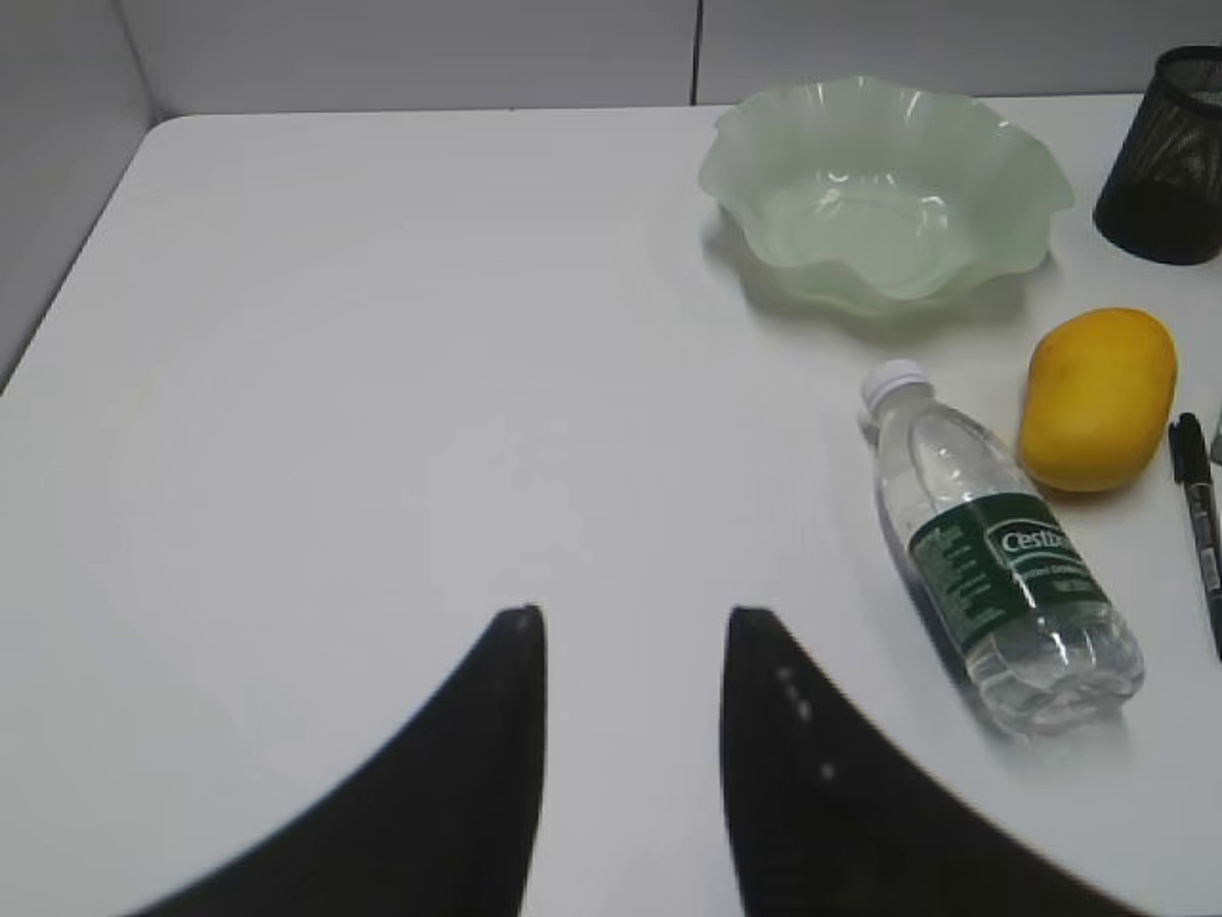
**Question:** To tow the mango closer to the centre of the photo, which side of it should the rope be tied to, left or right?
**Answer:** left

**Question:** Ranking the objects by how close they appear to the image's bottom edge, closest first, does the mango rank above the bottle at (1041, 639)?
**Answer:** no

